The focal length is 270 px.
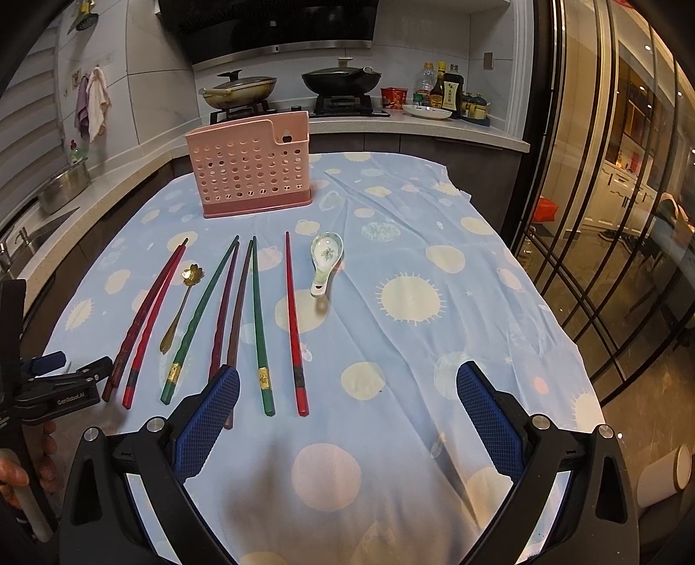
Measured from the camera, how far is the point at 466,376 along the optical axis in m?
0.103

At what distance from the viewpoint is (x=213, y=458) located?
0.149 m

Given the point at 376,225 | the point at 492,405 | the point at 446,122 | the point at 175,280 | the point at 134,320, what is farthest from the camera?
the point at 446,122

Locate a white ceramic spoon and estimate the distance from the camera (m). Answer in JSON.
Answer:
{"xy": [326, 261], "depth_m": 0.304}

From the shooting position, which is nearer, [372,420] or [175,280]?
[372,420]

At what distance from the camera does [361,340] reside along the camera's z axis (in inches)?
9.04

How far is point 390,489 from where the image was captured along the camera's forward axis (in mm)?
140

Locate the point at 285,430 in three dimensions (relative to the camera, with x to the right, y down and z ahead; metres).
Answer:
(-0.045, 0.099, 0.171)

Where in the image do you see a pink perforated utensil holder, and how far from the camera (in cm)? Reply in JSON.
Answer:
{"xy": [252, 174], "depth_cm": 35.7}

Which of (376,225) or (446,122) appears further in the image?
(446,122)

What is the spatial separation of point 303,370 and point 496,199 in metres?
1.079

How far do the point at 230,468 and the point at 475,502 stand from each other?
0.563 ft

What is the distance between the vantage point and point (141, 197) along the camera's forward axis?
1.929ft

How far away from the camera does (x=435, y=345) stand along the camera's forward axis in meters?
0.224

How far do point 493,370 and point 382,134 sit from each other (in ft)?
2.646

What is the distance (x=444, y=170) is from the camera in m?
0.582

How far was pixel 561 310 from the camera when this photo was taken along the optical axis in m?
1.030

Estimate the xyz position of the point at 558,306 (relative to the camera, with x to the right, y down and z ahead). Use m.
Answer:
(1.048, 0.070, 1.049)

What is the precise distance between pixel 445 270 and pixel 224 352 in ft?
0.812
